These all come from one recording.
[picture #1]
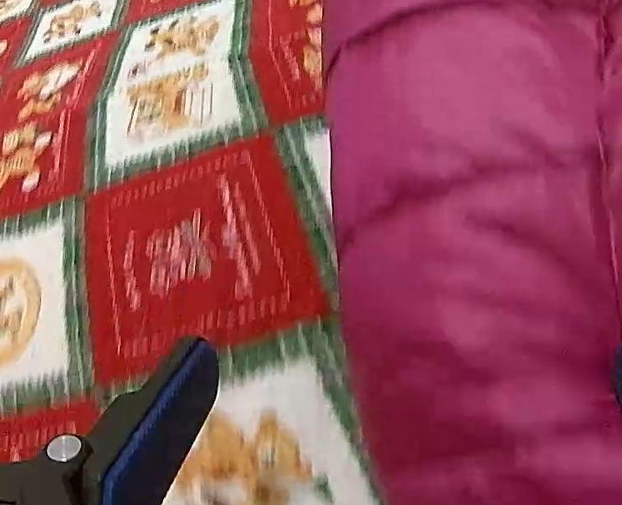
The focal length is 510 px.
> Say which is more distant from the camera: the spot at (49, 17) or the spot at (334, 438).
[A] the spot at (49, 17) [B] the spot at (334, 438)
A
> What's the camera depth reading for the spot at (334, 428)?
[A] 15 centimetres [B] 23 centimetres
A
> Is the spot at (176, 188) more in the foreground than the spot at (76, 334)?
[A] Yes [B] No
B
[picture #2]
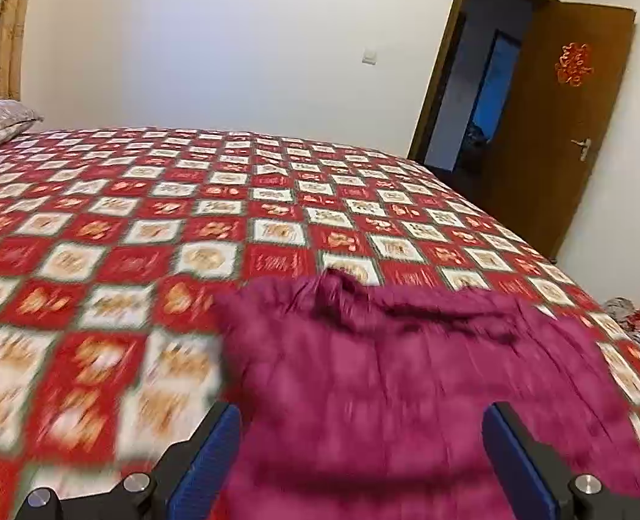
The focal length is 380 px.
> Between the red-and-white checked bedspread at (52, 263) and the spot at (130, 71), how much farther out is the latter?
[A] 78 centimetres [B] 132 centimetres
B
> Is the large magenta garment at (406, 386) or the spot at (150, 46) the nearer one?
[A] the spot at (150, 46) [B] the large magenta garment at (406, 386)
B
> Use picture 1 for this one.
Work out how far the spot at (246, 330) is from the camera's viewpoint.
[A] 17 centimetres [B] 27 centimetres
A
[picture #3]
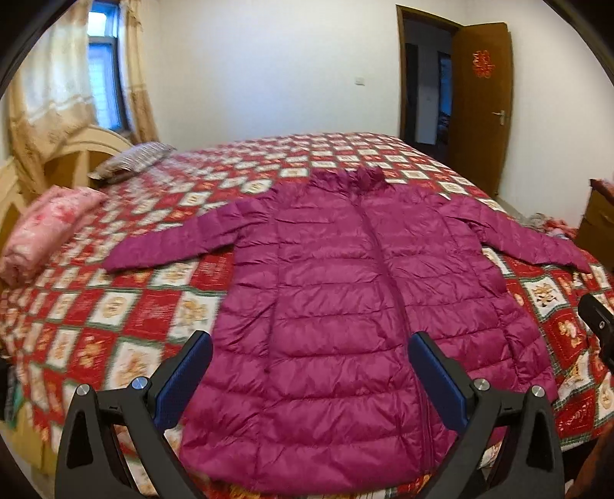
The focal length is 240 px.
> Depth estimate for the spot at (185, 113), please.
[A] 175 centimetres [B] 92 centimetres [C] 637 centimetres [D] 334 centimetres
A
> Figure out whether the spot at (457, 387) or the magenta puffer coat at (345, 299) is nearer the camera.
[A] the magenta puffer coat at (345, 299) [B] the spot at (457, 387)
B
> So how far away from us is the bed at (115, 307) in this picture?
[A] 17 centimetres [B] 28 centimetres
B
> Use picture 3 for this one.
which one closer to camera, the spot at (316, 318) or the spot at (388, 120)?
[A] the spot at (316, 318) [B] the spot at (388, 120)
A
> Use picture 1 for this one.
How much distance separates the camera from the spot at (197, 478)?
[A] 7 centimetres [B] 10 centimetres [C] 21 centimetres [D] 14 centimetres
D
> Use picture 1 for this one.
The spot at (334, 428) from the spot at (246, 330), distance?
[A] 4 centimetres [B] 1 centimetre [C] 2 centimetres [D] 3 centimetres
A
